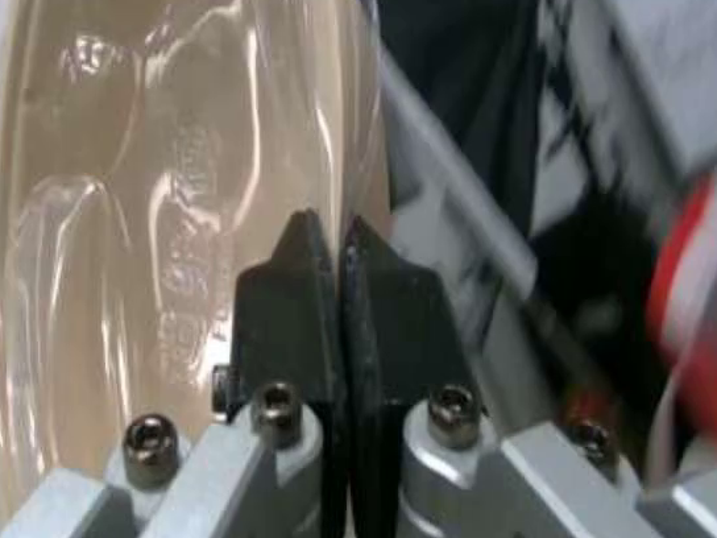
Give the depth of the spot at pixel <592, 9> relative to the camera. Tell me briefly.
I'd say 2.36 metres.
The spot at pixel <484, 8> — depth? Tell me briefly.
It's roughly 1.32 metres from the lens.
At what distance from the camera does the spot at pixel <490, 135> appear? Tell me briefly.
Maybe 1.30 metres.
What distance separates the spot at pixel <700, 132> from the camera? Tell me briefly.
I'd say 2.27 metres.
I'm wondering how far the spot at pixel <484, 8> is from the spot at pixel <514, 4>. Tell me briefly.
Roughly 0.07 metres in a straight line.
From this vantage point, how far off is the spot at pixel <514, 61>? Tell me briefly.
It's roughly 1.33 metres from the lens.
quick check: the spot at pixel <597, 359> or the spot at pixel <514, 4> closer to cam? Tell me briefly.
It looks like the spot at pixel <514, 4> is nearer.
